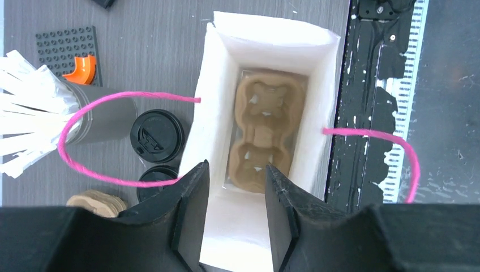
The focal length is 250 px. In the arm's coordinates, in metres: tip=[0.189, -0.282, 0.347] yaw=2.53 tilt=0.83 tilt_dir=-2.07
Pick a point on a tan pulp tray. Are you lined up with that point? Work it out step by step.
Tan pulp tray: at (264, 110)
Going straight down, the gripper lands at: (258, 139)
Error right in the image ≈ 0.010 m
Error up in the image ≈ 0.052 m
Image right, in the arm's axes = (cos(yaw), sin(yaw)) = (cos(2.53), sin(2.53)) = (-0.819, 0.574)
Image up, in the arm's axes = (-sin(yaw), cos(yaw)) = (-0.574, -0.819)
Move = error right × image right + error up × image up = 0.010 × (-0.819, 0.574) + 0.052 × (-0.574, -0.819) = (-0.038, -0.037) m
New position = tip + move = (0.189, -0.282) + (-0.038, -0.037) = (0.151, -0.319) m
Distance to move = √((-0.038)² + (-0.037)²) = 0.053 m
Lined up (within 0.02 m)? 0.053 ≥ 0.02, so no
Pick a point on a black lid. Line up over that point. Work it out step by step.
Black lid: at (157, 135)
Going straight down, the gripper lands at: (258, 139)
Error right in the image ≈ -0.160 m
Error up in the image ≈ 0.009 m
Image right, in the arm's axes = (cos(yaw), sin(yaw)) = (cos(2.53), sin(2.53)) = (-0.819, 0.574)
Image up, in the arm's axes = (-sin(yaw), cos(yaw)) = (-0.574, -0.819)
Move = error right × image right + error up × image up = -0.160 × (-0.819, 0.574) + 0.009 × (-0.574, -0.819) = (0.126, -0.099) m
New position = tip + move = (0.189, -0.282) + (0.126, -0.099) = (0.315, -0.381) m
Distance to move = √(0.126² + (-0.099)²) = 0.160 m
Lined up already (within 0.02 m)? 0.160 ≥ 0.02, so no
